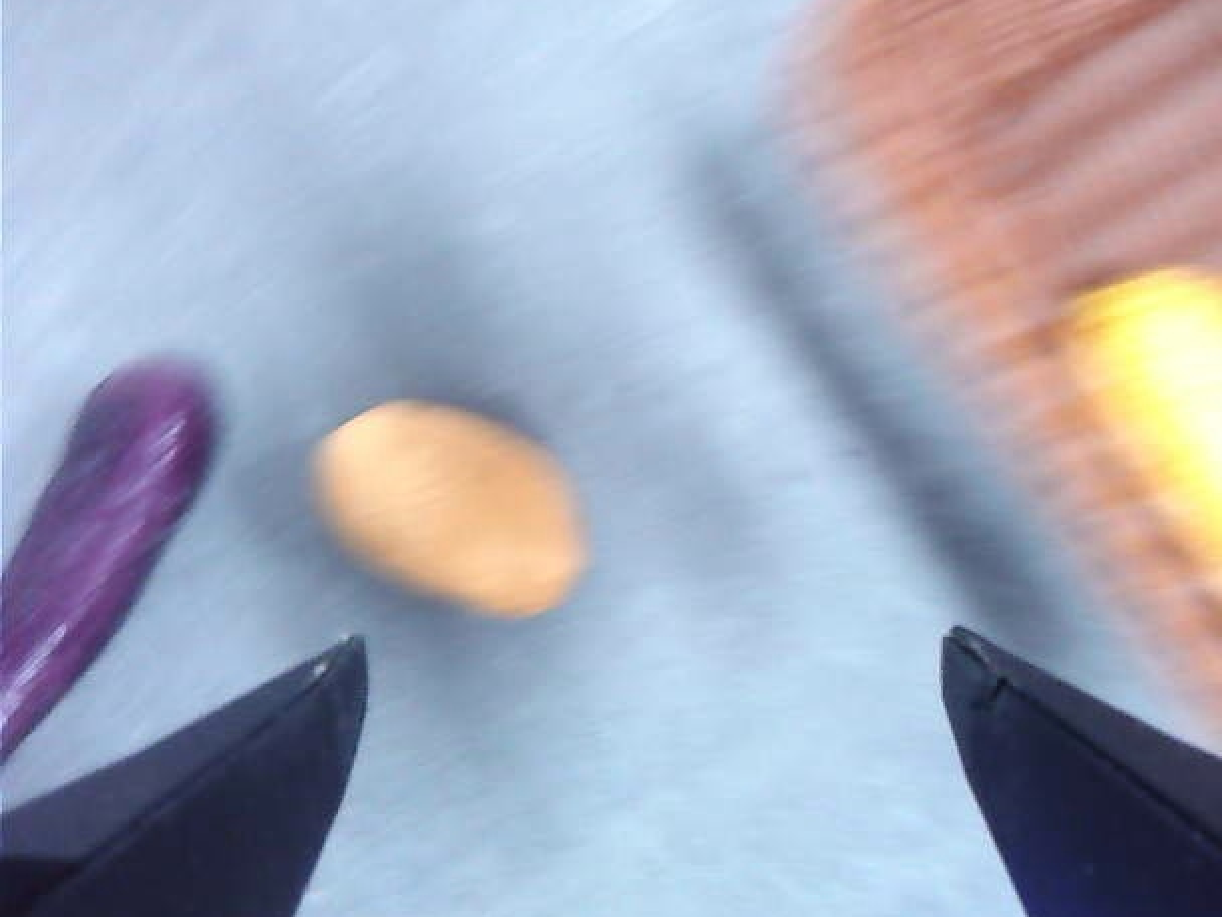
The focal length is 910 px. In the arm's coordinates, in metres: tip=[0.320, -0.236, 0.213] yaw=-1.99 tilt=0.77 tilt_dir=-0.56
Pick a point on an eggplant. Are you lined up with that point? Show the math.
Eggplant: at (101, 527)
Going straight down, the gripper lands at: (583, 779)
Error right in the image: about -0.154 m
Error up in the image: about 0.073 m
Image right, in the arm's axes = (cos(yaw), sin(yaw)) = (cos(-1.99), sin(-1.99)) = (-0.407, -0.913)
Image up, in the arm's axes = (-sin(yaw), cos(yaw)) = (0.913, -0.407)
Move = error right * image right + error up * image up = -0.154 * (-0.407, -0.913) + 0.073 * (0.913, -0.407) = (0.129, 0.111) m
New position = tip + move = (0.320, -0.236) + (0.129, 0.111) = (0.449, -0.125) m
Distance to move = sqrt(0.129^2 + 0.111^2) = 0.170 m
Lined up (within 0.02 m)? 0.170 >= 0.02, so no
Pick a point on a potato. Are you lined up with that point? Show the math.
Potato: at (451, 505)
Going straight down, the gripper lands at: (583, 779)
Error right in the image: about -0.046 m
Error up in the image: about 0.076 m
Image right, in the arm's axes = (cos(yaw), sin(yaw)) = (cos(-1.99), sin(-1.99)) = (-0.407, -0.913)
Image up, in the arm's axes = (-sin(yaw), cos(yaw)) = (0.913, -0.407)
Move = error right * image right + error up * image up = -0.046 * (-0.407, -0.913) + 0.076 * (0.913, -0.407) = (0.088, 0.011) m
New position = tip + move = (0.320, -0.236) + (0.088, 0.011) = (0.408, -0.225) m
Distance to move = sqrt(0.088^2 + 0.011^2) = 0.089 m
Lined up (within 0.02 m)? 0.089 >= 0.02, so no
